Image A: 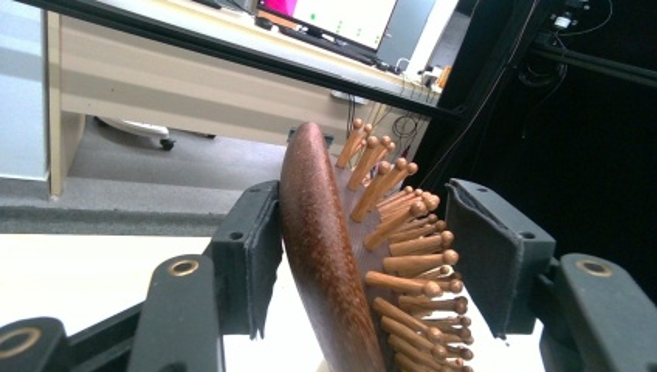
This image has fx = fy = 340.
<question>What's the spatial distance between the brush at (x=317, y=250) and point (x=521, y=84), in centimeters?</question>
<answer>~144.7 cm.</answer>
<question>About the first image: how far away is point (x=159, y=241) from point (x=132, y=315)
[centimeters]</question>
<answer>~31.5 cm.</answer>
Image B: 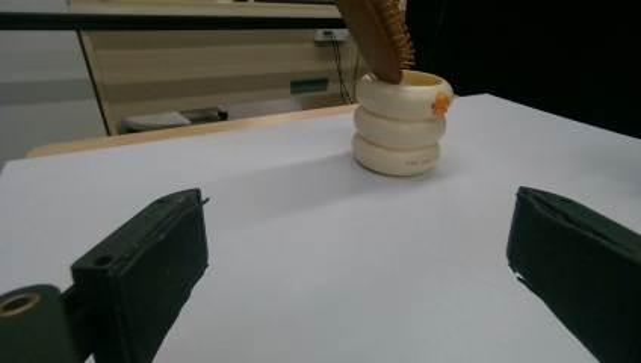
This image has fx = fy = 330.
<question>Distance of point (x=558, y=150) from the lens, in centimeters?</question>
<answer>~46.0 cm.</answer>
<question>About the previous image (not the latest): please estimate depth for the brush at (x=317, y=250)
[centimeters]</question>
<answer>~7.3 cm.</answer>
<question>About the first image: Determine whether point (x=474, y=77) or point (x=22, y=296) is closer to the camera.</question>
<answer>Point (x=22, y=296).</answer>
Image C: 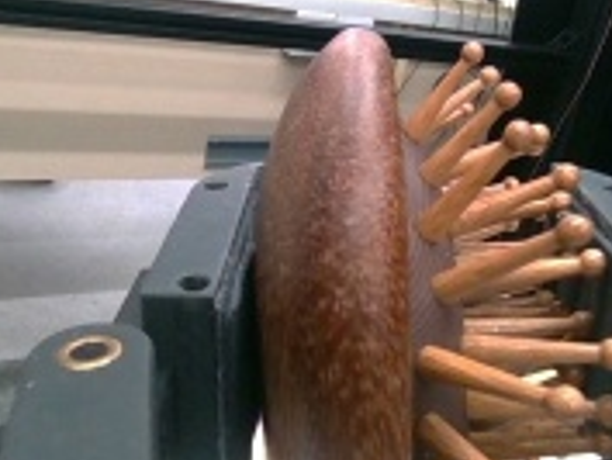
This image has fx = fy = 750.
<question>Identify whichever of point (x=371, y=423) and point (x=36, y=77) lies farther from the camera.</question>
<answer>Point (x=36, y=77).</answer>
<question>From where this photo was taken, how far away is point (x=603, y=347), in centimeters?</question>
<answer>~8.6 cm.</answer>
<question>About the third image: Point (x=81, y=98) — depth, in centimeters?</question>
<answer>~129.9 cm.</answer>
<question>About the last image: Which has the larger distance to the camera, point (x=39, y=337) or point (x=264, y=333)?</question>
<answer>Point (x=39, y=337).</answer>
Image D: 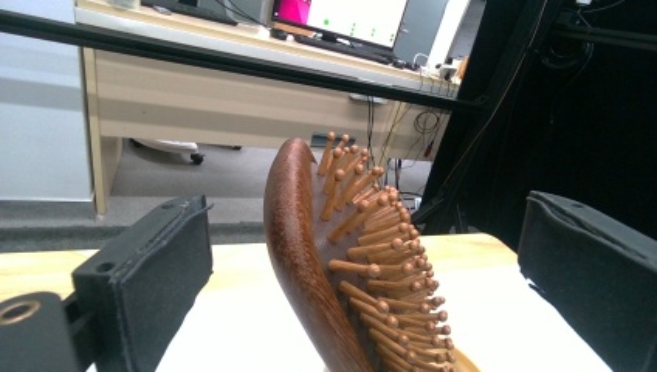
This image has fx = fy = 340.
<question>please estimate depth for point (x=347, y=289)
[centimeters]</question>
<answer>~8.5 cm.</answer>
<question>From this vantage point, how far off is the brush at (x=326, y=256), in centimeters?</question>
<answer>~8.6 cm.</answer>
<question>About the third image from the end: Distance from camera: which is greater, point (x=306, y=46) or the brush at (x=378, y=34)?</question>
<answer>Point (x=306, y=46).</answer>
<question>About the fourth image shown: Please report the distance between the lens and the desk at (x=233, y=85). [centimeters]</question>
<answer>~122.0 cm.</answer>
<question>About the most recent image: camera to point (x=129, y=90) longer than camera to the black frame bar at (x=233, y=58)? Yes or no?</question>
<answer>Yes.</answer>
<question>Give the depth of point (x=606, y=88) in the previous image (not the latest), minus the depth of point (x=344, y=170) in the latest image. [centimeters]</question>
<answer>119.6 cm.</answer>
